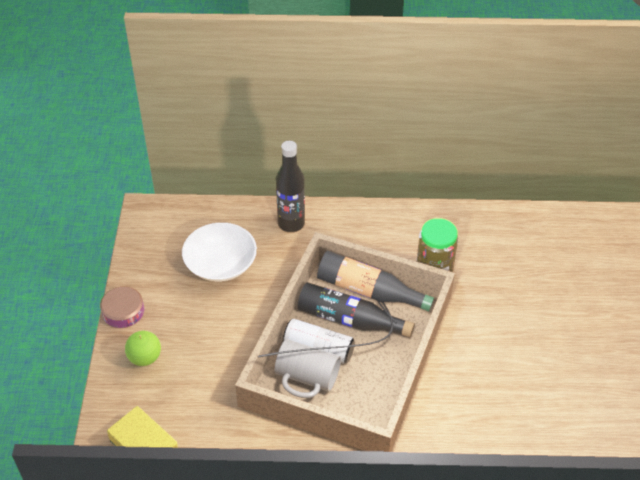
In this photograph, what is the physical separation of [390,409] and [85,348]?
1.434 m

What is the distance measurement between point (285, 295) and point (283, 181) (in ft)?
0.818

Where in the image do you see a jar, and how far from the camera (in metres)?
(438,244), 2.037 metres

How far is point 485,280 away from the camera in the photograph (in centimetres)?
213.0

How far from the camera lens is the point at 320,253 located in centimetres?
214.1

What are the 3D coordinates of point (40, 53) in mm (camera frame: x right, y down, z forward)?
(-1090, -728, 3995)

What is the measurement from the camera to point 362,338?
2030mm

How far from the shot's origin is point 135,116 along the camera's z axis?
3759 mm

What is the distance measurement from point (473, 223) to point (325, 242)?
0.350 metres

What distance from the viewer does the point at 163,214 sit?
2249mm

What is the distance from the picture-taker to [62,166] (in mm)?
3590

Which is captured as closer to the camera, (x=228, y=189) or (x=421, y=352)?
(x=421, y=352)

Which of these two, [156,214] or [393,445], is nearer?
[393,445]

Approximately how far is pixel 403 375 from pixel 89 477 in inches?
25.70

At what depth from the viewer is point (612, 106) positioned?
8.091ft

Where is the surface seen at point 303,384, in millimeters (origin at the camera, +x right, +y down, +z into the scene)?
(-32, 277, 1959)

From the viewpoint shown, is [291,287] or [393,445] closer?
[393,445]

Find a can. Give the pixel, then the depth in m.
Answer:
(122, 307), 2.039 m

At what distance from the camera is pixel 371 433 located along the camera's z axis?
71.52 inches
